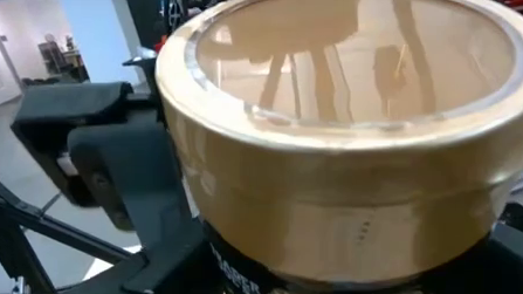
Input: How far from the camera would you say the lid at (349, 205) is?
Options: 0.005 m | 0.054 m | 0.025 m | 0.011 m
Output: 0.054 m
